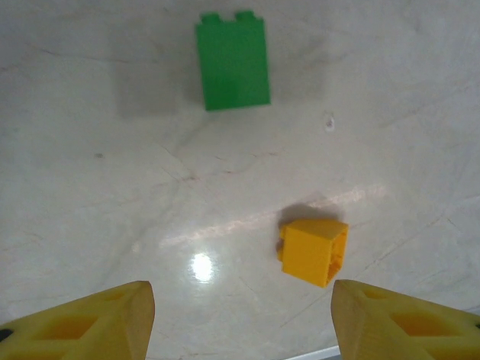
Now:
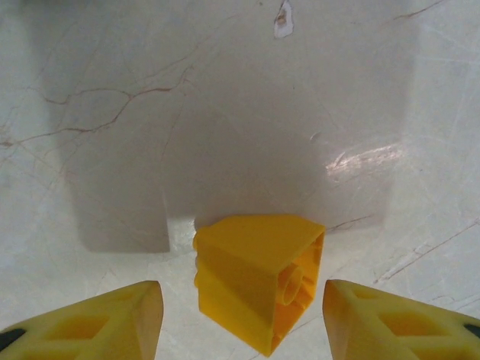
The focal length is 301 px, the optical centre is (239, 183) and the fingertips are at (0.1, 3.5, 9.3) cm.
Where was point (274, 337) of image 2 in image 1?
[326, 278]
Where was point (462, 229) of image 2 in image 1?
[420, 230]
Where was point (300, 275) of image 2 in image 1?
[335, 252]
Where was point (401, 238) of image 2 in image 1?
[387, 234]
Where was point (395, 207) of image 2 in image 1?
[384, 217]
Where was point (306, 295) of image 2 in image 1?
[337, 264]
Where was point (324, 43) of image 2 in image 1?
[348, 135]
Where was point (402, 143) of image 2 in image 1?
[385, 182]
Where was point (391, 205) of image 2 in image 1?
[381, 215]
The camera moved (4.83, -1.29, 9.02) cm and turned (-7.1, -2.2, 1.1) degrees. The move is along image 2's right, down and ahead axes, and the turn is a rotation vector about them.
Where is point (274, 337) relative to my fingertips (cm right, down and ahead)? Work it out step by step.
Same point in image 1: (326, 278)
Lens distortion: small
Corrected for the turn = (326, 278) rotated by (7.1, 2.2, -1.1) degrees = (337, 237)
Shift in y = 237 - 337 = -100 px
Pixels from centre = 237 - 183 = 54 px
Depth = (focal length × move down - pixels from centre × move ahead) / shift = (301 × (-1.29) - 54 × 9.02) / (-100) = (-388.29 - 487.08) / (-100) = -875.37 / (-100) = 8.8 cm
Right of the camera = (x - centre x) × depth / focal length = (274 - 239) × 8.8 / 301 = 1.0 cm
Down from the camera = (y - centre y) × depth / focal length = (337 - 183) × 8.8 / 301 = 4.5 cm
From the fingertips = (right, down, depth) - fingertips = (1.0, 4.5, 8.8) - (0.1, 3.5, 9.3) = (0.9, 1.0, -0.5) cm
Between the fingers? yes
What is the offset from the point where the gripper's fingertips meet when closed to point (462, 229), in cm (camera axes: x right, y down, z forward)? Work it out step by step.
Same point in image 1: (420, 230)
Lens distortion: small
Corrected for the turn = (420, 230) rotated by (7.1, 2.2, -1.1) degrees = (435, 189)
Shift in y = 189 - 229 = -40 px
Pixels from centre = 189 - 183 = 6 px
Depth = (focal length × move down - pixels from centre × move ahead) / shift = (301 × (-1.29) - 6 × 9.02) / (-40) = (-388.29 - 54.12) / (-40) = -442.41 / (-40) = 11.1 cm
Right of the camera ≈ 8.4 cm
Down from the camera ≈ 1.7 cm
From the fingertips = (right, down, depth) - fingertips = (8.4, 1.7, 11.1) - (0.1, 3.5, 9.3) = (8.3, -1.8, 1.8) cm
Between the fingers? no
